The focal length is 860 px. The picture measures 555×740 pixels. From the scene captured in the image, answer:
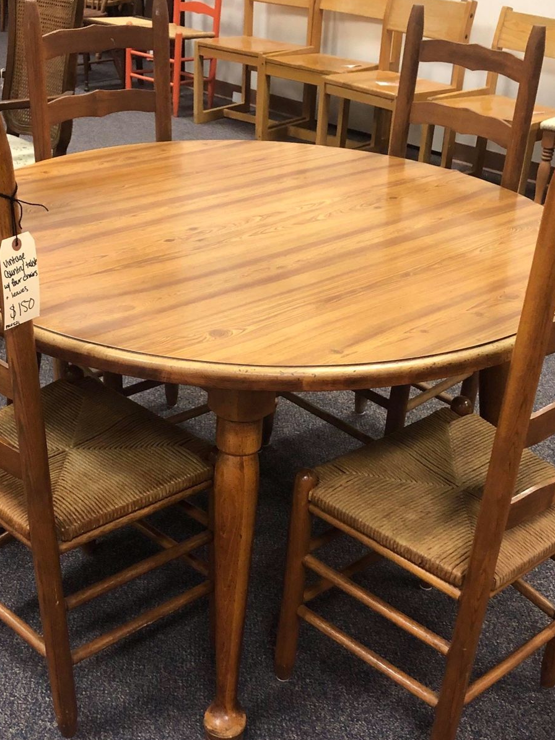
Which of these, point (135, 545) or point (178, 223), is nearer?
point (178, 223)

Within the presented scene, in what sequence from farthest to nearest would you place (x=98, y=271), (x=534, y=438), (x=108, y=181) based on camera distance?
(x=108, y=181)
(x=98, y=271)
(x=534, y=438)

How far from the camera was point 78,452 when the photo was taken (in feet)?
4.88

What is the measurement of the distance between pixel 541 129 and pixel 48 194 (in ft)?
8.21

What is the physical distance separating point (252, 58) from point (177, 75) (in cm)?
69

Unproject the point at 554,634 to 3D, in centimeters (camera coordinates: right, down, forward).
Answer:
(50, 48, 155)

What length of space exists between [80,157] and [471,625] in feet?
4.48

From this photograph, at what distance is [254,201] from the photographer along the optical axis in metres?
1.81

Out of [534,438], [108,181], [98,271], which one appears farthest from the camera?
[108,181]

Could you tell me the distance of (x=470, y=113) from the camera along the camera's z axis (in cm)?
215

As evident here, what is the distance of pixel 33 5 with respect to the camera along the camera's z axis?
79.3 inches

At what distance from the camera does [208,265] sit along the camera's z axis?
4.84 ft

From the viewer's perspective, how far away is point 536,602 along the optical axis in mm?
1651

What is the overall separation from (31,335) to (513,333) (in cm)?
70

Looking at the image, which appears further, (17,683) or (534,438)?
(17,683)

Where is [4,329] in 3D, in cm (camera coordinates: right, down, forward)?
(-36, -5, 111)

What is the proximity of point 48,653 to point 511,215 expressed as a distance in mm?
1235

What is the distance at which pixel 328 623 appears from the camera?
5.07 ft

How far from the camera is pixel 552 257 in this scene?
1.02 metres

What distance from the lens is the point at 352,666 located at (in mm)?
1692

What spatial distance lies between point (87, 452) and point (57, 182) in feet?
2.18

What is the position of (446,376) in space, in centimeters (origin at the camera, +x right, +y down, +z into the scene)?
(24, 1, 124)
